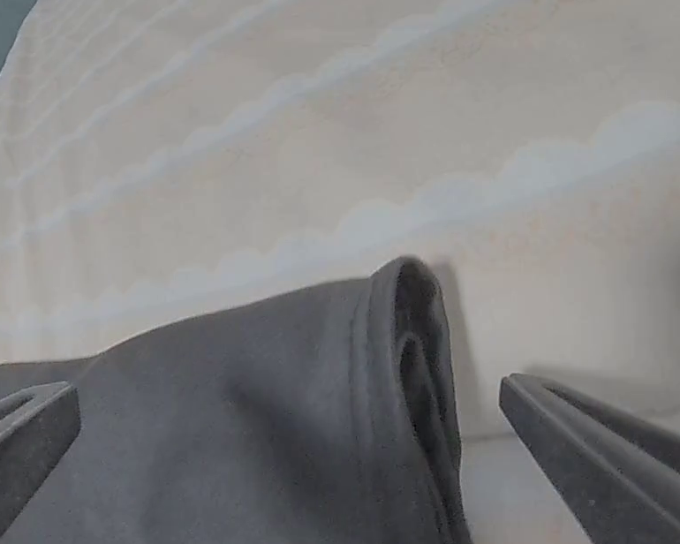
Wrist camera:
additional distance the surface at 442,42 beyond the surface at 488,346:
32 mm.
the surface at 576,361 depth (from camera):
108 mm.
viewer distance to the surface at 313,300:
129 mm.
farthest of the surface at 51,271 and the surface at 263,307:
The surface at 51,271.
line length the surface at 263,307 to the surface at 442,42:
112 mm.
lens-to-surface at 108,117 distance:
286 mm.
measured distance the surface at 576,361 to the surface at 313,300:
69 mm.
